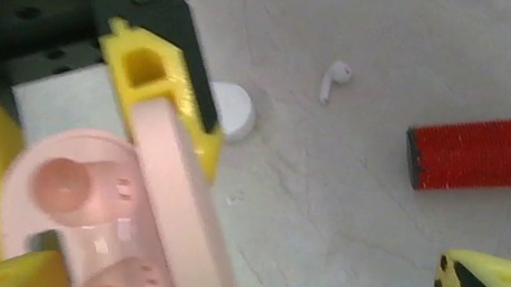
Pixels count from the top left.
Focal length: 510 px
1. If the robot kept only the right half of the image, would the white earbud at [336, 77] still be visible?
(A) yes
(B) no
A
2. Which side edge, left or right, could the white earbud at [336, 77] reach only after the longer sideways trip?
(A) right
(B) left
B
